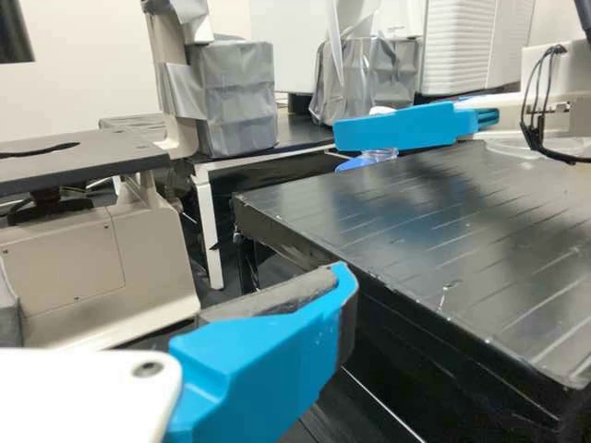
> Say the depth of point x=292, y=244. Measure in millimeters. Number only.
256
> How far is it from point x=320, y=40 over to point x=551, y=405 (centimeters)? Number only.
56
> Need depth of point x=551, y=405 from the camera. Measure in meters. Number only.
0.13
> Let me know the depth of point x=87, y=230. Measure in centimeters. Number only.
37
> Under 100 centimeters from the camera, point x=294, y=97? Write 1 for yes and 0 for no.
1
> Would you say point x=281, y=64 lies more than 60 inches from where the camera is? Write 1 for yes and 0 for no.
0
